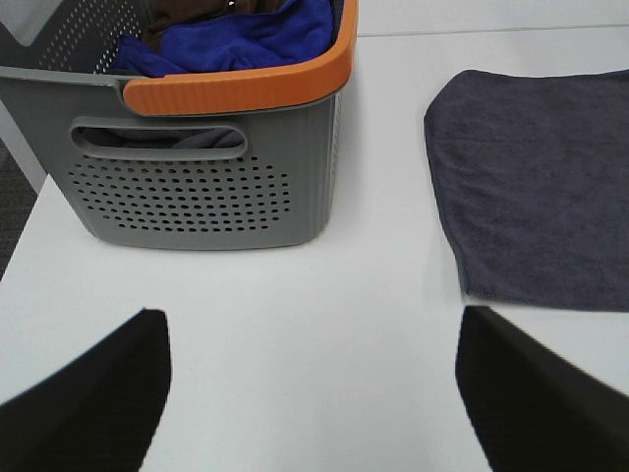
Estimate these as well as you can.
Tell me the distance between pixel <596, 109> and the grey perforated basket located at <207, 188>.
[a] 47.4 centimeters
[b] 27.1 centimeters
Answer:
[a]
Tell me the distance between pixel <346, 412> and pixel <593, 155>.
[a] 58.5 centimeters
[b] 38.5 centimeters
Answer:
[b]
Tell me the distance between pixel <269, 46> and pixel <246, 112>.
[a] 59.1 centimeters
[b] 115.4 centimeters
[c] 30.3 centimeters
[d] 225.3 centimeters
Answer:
[c]
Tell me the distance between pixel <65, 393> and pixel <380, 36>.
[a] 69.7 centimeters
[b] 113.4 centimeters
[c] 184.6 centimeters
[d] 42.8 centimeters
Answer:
[a]
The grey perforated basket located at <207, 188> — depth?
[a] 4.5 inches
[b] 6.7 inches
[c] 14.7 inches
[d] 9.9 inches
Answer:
[c]
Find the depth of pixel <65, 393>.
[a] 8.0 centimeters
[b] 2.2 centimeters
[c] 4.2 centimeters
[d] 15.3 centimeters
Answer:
[a]
